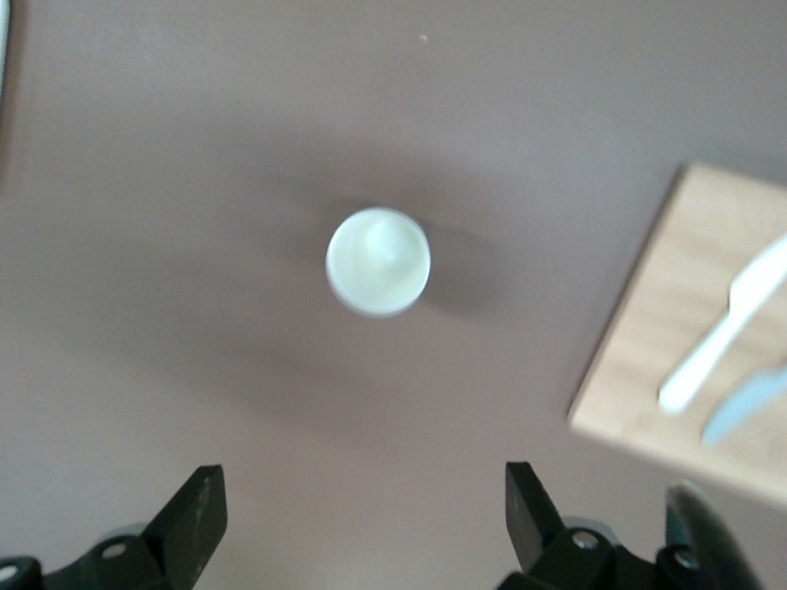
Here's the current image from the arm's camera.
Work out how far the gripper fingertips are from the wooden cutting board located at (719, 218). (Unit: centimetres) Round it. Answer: The gap between the jaw tips and the wooden cutting board located at (719, 218) is about 35 cm.
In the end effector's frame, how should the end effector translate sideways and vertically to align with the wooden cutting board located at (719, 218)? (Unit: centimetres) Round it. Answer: To line the gripper up with the wooden cutting board located at (719, 218) in its own frame, it should move 26 cm to the right and 10 cm up.
